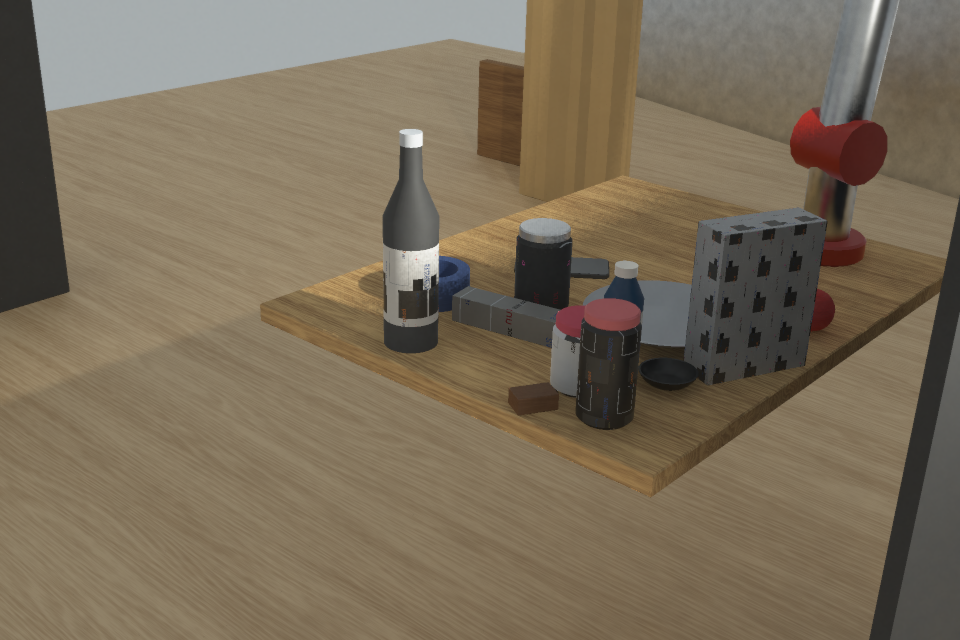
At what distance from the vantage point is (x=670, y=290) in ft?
5.785

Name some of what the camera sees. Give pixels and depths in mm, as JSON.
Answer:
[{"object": "box", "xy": [753, 293], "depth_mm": 1482}]

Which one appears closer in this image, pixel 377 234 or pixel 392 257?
pixel 392 257

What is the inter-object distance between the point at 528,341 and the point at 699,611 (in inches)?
36.01

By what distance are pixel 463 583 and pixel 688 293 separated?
88.2 centimetres

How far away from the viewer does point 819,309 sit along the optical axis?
1.643m

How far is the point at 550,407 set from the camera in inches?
56.50

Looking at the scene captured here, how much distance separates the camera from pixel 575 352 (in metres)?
1.439

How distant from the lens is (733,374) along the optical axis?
59.95 inches

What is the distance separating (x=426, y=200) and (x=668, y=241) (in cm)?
64.3

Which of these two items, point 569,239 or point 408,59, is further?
point 408,59

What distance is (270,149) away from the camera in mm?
5178

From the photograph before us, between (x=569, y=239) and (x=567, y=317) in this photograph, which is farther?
(x=569, y=239)

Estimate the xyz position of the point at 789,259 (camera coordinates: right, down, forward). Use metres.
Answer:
(0.400, -0.078, 1.485)

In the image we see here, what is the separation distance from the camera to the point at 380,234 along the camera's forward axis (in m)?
4.193

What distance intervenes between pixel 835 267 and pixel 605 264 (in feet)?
1.280

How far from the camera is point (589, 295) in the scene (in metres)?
1.718

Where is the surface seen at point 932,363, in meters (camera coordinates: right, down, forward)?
(0.406, 0.039, 1.029)
